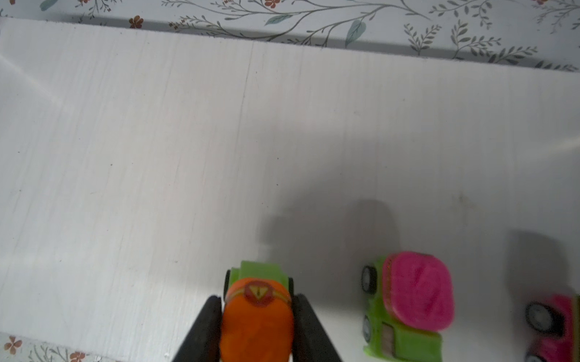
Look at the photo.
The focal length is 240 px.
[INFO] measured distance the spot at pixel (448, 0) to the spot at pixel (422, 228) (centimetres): 23.5
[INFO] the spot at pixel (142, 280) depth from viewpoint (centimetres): 13.6
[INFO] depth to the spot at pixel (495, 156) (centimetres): 16.3
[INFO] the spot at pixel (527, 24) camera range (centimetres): 25.8
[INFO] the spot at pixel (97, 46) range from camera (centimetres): 15.7
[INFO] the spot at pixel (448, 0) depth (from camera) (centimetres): 25.8
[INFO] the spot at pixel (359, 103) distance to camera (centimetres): 16.3
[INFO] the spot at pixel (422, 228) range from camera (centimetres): 15.3
